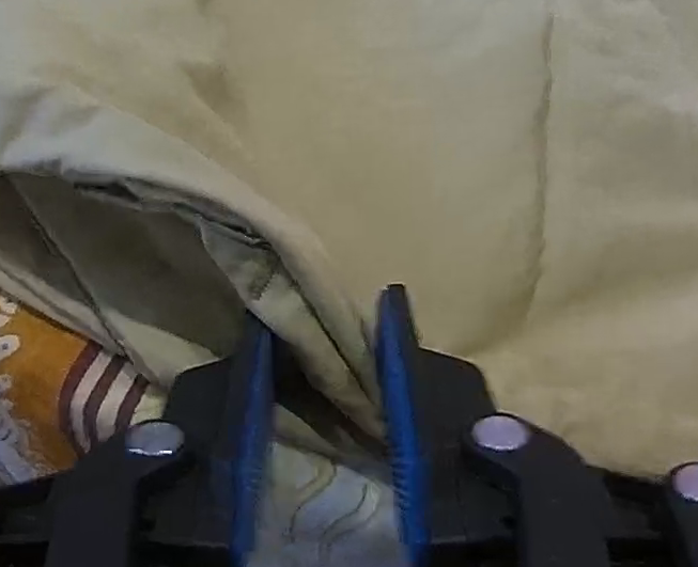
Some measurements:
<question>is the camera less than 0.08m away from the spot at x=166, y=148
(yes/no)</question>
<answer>No</answer>
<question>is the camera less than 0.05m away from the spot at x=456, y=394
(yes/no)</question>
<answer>No</answer>
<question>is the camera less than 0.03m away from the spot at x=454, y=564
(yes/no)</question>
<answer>No</answer>
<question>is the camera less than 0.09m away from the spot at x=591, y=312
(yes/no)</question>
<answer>No</answer>
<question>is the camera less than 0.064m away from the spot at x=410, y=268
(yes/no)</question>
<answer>No</answer>
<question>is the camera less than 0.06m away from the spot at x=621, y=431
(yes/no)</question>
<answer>No</answer>
